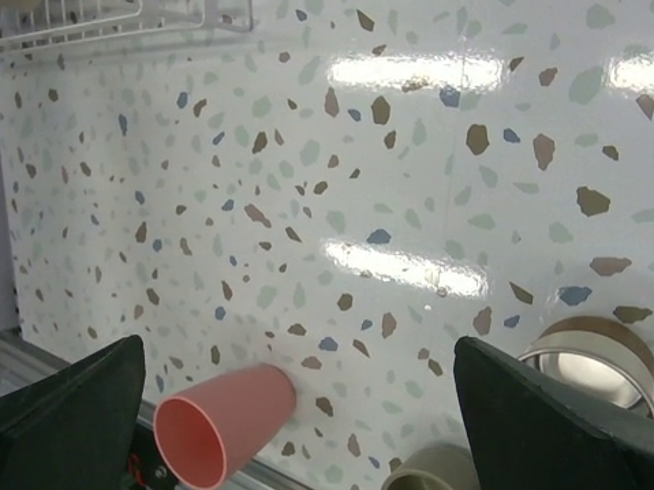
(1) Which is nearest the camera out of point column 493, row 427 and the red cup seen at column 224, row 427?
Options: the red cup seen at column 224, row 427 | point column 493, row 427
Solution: point column 493, row 427
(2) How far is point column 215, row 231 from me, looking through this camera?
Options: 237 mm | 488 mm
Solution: 488 mm
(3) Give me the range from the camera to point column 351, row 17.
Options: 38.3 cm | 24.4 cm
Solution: 38.3 cm
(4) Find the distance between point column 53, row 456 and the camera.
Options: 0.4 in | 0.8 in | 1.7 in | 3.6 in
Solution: 3.6 in
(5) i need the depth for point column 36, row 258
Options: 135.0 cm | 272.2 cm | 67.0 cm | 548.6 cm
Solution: 67.0 cm
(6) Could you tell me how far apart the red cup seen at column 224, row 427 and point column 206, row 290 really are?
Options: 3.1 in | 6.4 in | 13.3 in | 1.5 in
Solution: 6.4 in
